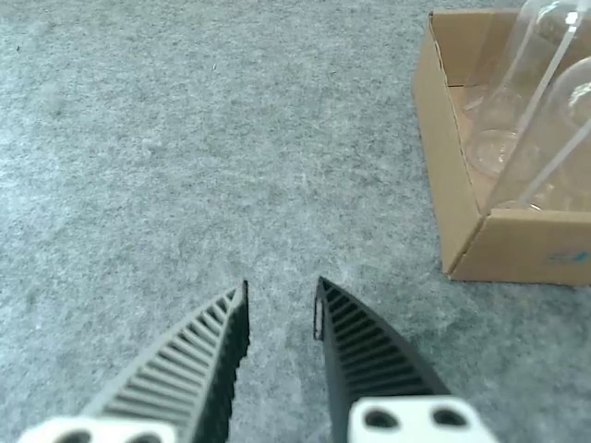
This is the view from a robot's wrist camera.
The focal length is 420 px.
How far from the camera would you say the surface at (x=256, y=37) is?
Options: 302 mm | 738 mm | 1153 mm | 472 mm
302 mm
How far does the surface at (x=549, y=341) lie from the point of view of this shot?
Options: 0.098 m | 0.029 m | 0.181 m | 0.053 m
0.181 m
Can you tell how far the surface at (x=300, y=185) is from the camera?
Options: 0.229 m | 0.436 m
0.229 m
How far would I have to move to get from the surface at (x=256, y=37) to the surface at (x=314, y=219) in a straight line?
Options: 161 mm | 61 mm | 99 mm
161 mm
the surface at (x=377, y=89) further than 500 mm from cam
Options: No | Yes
No
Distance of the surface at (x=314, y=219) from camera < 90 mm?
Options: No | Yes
No
